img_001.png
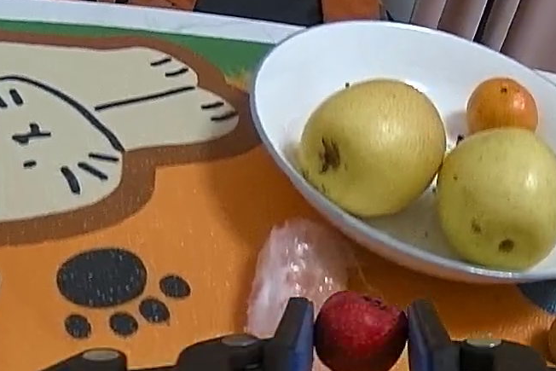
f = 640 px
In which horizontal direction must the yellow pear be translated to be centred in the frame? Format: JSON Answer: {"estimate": "left"}
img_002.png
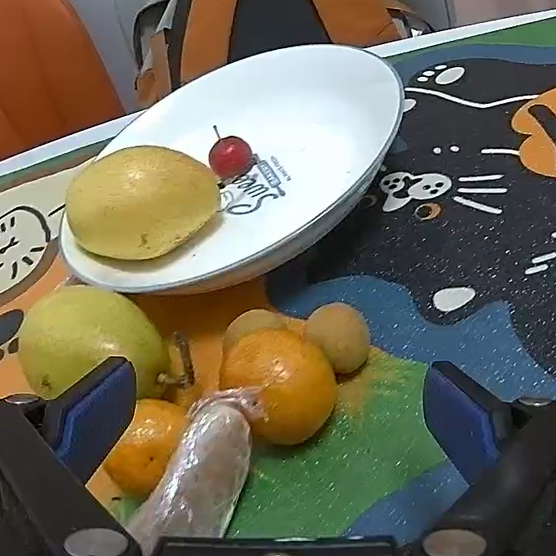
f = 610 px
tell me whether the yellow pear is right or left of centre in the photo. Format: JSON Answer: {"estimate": "left"}
